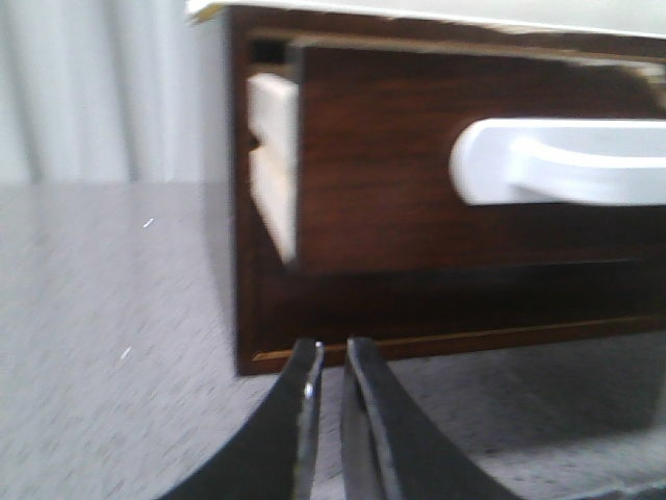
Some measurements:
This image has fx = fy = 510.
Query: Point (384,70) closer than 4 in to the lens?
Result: no
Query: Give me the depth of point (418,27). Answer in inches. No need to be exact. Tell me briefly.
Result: Looks like 11 in.
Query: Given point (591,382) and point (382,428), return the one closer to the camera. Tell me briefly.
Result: That's point (382,428).
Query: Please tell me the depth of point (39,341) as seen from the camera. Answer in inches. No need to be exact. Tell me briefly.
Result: Maybe 13 in.
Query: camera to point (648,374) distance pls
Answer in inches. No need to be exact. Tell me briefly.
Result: It's about 13 in away.
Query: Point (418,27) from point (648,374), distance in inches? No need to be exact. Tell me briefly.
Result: 10 in or so.
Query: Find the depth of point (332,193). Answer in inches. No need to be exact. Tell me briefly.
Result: Point (332,193) sits about 6 in away.
